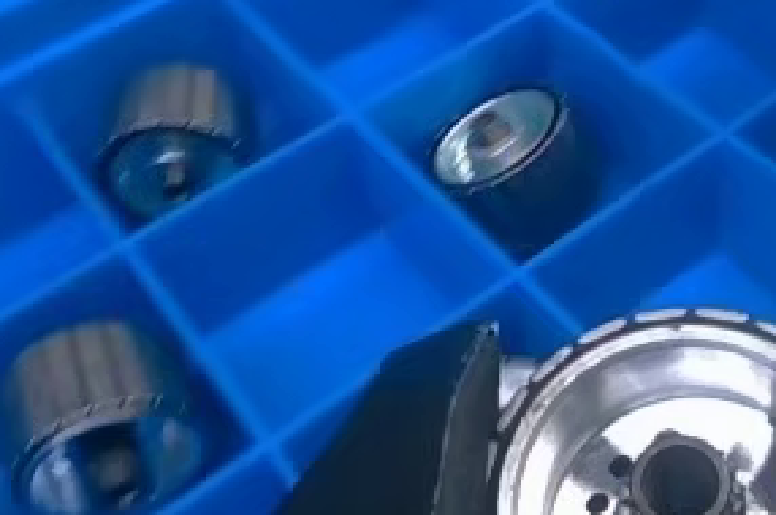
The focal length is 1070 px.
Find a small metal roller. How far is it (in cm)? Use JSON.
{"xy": [99, 407], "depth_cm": 18.7}
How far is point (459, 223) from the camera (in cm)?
20.2
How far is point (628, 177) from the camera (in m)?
0.24
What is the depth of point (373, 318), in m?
0.22
